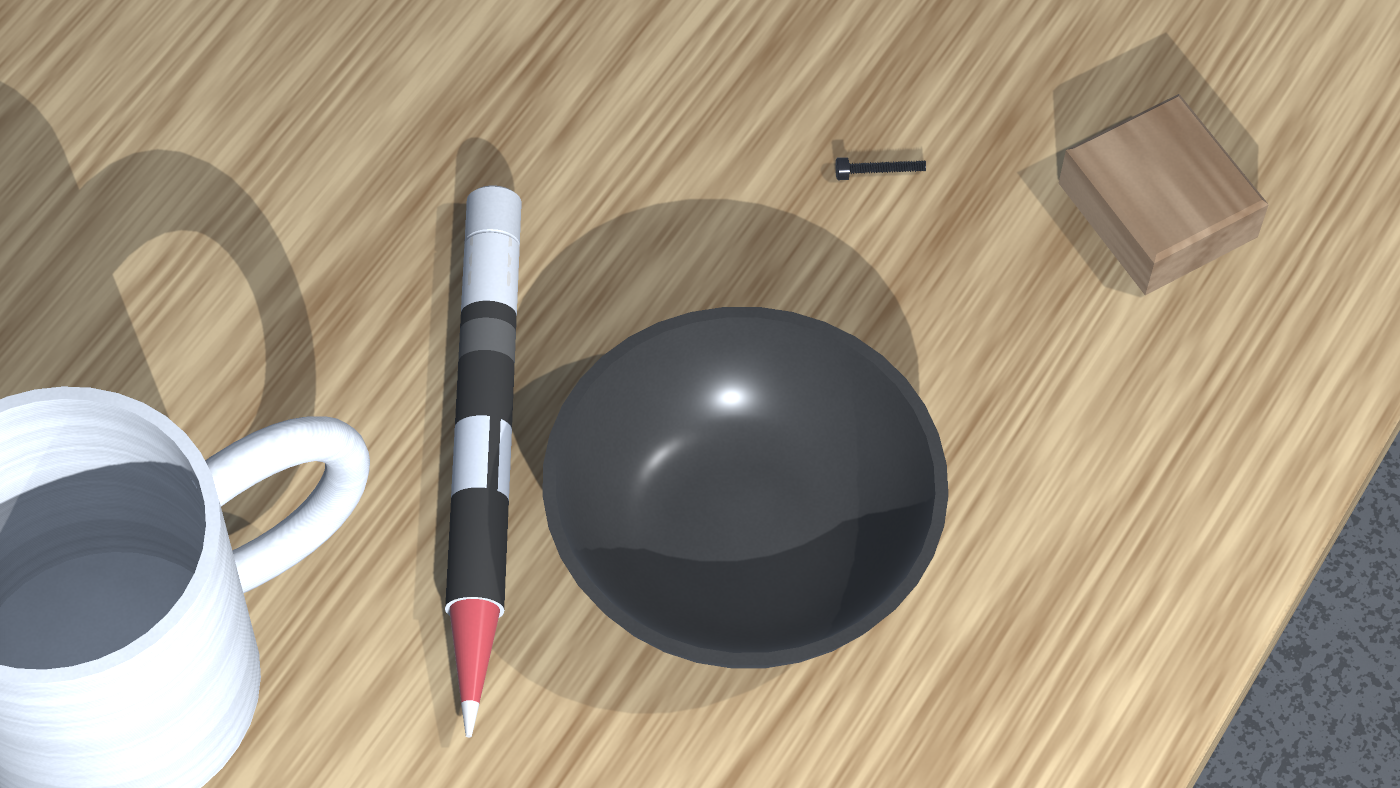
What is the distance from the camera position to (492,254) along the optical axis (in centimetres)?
72.4

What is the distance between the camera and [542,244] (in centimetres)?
74.2

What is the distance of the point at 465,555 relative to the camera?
26.95 inches

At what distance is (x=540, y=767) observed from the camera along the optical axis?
67.3 cm

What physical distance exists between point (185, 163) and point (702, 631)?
186 mm

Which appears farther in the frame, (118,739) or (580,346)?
(580,346)

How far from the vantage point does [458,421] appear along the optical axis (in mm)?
705

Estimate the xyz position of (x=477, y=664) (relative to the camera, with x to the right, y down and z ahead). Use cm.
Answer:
(-5.0, 6.1, 67.5)

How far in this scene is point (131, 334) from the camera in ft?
2.386

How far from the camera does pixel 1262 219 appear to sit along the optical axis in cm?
73.8

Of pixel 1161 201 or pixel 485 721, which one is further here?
pixel 1161 201

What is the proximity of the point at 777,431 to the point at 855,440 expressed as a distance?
2.0 centimetres

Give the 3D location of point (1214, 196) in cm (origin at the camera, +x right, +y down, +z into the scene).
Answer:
(12.6, -4.8, 73.2)

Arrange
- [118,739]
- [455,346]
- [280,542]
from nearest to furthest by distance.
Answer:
[118,739] < [280,542] < [455,346]

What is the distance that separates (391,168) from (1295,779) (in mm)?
727

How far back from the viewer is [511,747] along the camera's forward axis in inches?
26.59

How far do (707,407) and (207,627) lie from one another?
0.472 feet
